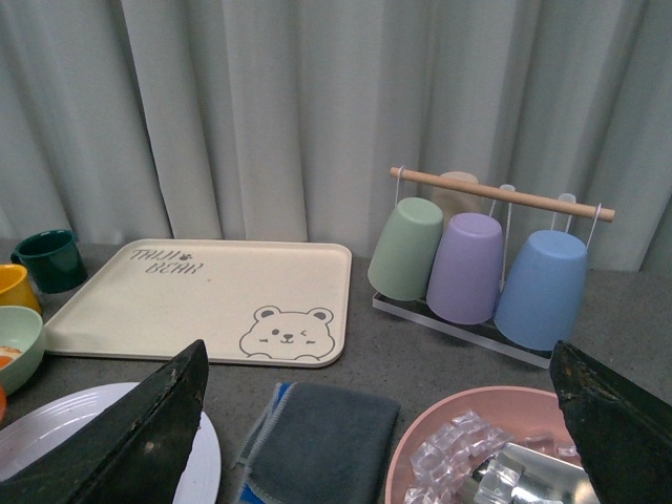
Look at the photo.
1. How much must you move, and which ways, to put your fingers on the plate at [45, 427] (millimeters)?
left 275 mm; down 256 mm; forward 173 mm
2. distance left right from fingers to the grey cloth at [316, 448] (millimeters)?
left 26 mm
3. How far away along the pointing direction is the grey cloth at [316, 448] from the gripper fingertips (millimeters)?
157 mm
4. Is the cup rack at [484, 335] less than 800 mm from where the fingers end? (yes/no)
yes
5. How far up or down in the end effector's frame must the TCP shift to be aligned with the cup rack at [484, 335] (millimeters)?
down 261 mm
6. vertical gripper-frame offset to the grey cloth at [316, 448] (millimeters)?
down 260 mm
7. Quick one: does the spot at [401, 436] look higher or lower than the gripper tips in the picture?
lower
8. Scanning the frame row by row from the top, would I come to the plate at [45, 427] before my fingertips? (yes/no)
no
